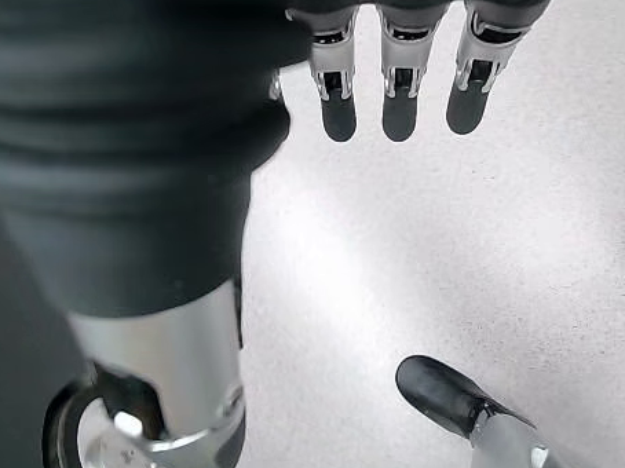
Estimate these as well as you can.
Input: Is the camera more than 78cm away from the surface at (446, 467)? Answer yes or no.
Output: no
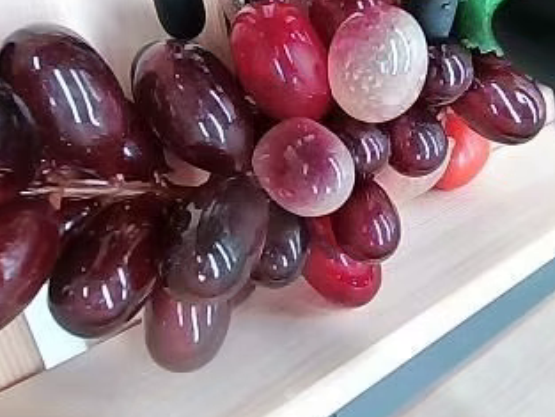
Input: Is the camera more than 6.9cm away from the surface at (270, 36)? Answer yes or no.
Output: yes
